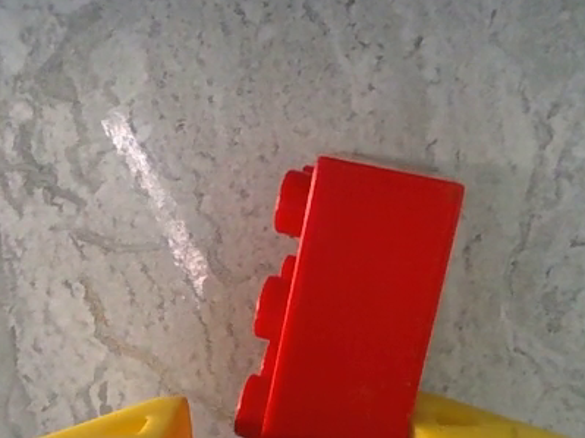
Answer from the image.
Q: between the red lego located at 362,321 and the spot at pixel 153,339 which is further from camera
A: the spot at pixel 153,339
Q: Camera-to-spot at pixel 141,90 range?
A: 11cm
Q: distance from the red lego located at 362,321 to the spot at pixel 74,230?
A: 7cm
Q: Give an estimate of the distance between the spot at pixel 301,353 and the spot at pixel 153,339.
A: 5cm
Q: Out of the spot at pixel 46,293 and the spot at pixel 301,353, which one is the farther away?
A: the spot at pixel 46,293
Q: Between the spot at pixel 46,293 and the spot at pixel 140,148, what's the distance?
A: 4cm
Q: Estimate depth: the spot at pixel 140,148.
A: 11cm
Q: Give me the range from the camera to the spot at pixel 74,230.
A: 11cm
